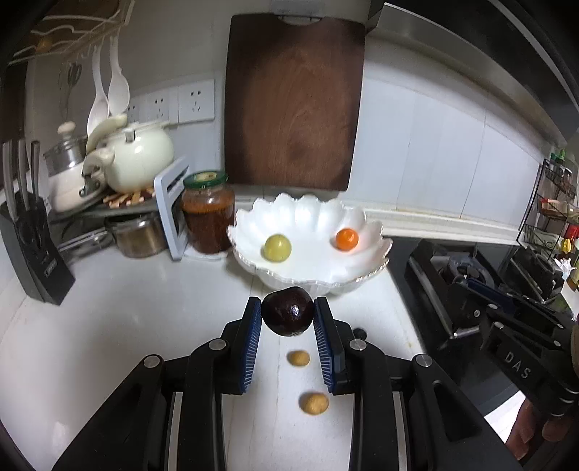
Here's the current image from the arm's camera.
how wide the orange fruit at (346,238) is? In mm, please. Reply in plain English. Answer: For the orange fruit at (346,238), the width is 45 mm.
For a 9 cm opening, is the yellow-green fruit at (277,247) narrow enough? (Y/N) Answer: Y
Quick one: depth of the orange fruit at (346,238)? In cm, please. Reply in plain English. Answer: The orange fruit at (346,238) has a depth from the camera of 41.0 cm.
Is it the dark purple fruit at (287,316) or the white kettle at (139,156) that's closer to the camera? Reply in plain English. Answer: From the camera's viewpoint, the closer of the dark purple fruit at (287,316) and the white kettle at (139,156) is the dark purple fruit.
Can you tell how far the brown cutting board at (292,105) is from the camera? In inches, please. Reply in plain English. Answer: The brown cutting board at (292,105) is at a depth of 14.4 in.
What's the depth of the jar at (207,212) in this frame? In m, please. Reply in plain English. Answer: The range from the camera to the jar at (207,212) is 0.352 m.
